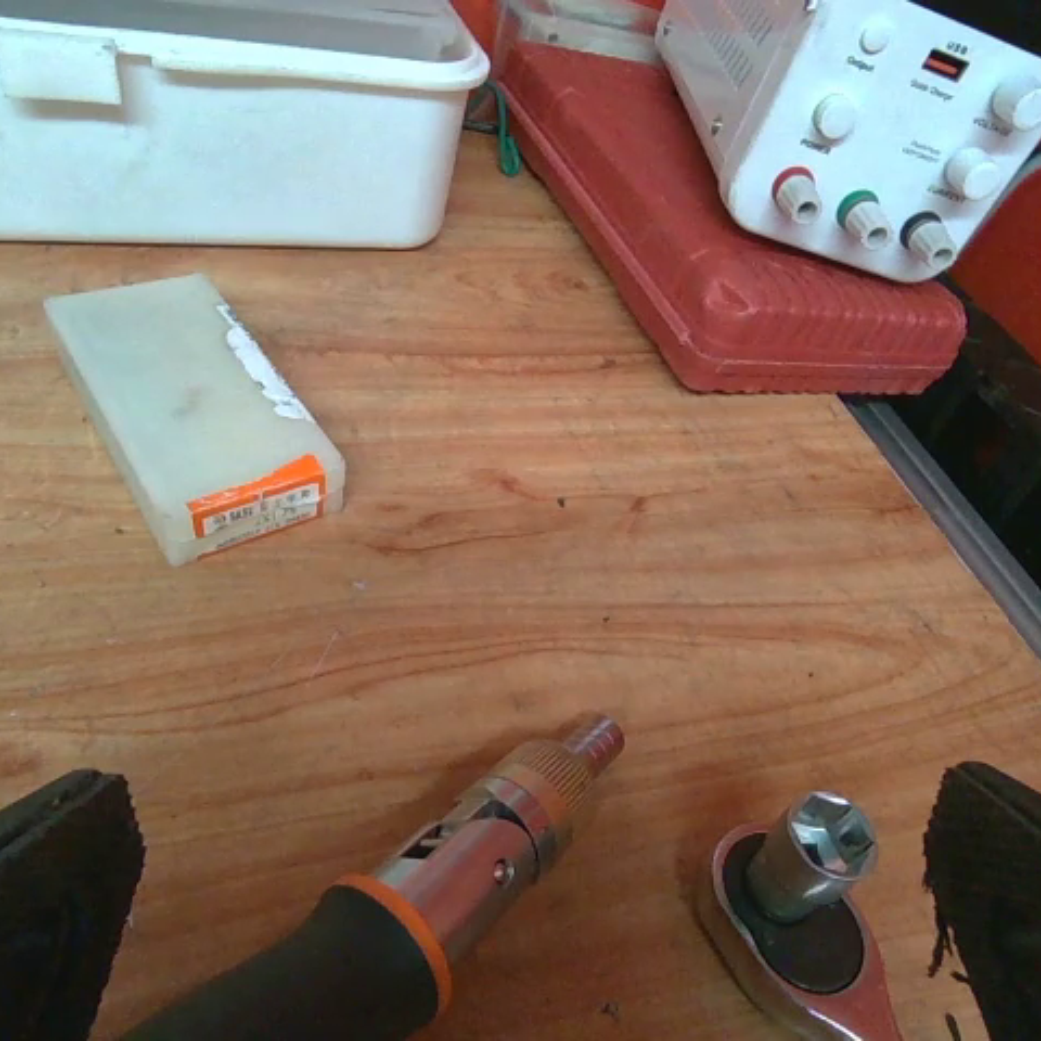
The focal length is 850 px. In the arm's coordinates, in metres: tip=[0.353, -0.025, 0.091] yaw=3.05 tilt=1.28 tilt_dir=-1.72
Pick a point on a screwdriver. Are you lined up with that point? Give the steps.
Screwdriver: pixel (469, 870)
Going straight down, the gripper lands at: (470, 958)
Offset right in the picture ≈ 0.000 m
Offset up in the picture ≈ 0.015 m
Picture right, in the arm's axes = (cos(yaw), sin(yaw)) = (cos(3.05), sin(3.05)) = (-0.996, 0.091)
Picture up, in the arm's axes = (-sin(yaw), cos(yaw)) = (-0.091, -0.996)
Move = offset right × picture right + offset up × picture up = 0.000 × (-0.996, 0.091) + 0.015 × (-0.091, -0.996) = (-0.001, -0.015) m
Target = tip + move = (0.353, -0.025) + (-0.001, -0.015) = (0.352, -0.040) m
Length of the move = √((-0.001)² + (-0.015)²) = 0.015 m
Lined up (within 0.02 m)? 0.015 < 0.02, so yes
